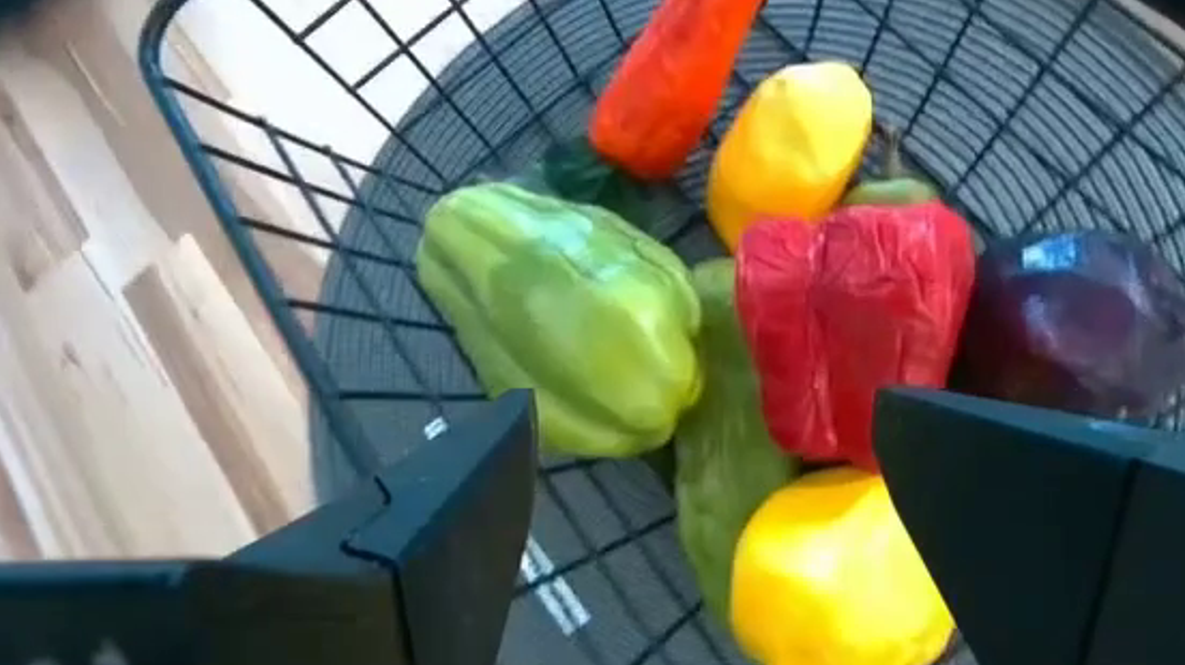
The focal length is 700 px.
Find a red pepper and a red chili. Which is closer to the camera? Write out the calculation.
Red pepper: at (846, 327), depth ≈ 18.3 cm
Red chili: at (696, 26), depth ≈ 23.5 cm
Compare the depths: 18.3 < 23.5
Closer to the camera: red pepper
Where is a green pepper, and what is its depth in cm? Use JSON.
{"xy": [563, 316], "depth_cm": 18.9}
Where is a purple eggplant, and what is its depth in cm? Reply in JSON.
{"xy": [1076, 318], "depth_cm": 18.9}
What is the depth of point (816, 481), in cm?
19.3
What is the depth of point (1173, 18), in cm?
26.5
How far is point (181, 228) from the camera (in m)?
0.339
